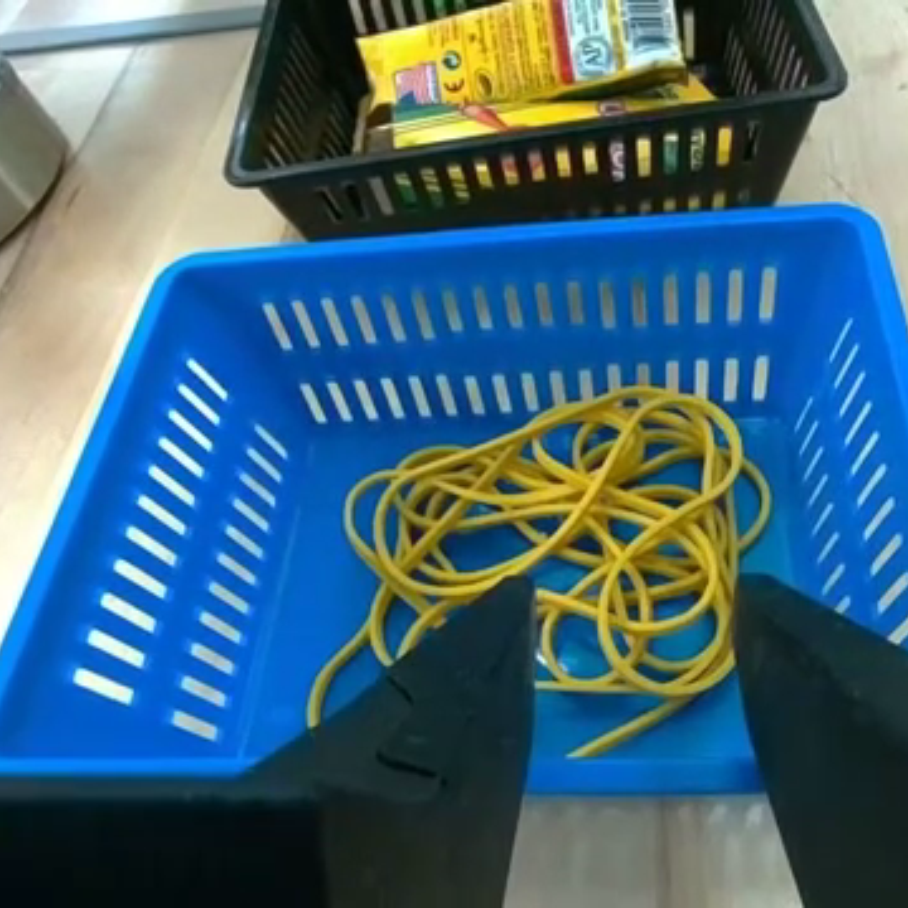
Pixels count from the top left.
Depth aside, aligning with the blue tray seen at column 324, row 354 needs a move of 68 millimetres left and 13 millimetres up.
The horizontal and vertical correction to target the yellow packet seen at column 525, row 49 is 22 millimetres left and 87 millimetres up.
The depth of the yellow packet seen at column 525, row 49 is 230 millimetres.
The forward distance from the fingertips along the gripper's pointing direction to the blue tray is 95 millimetres.
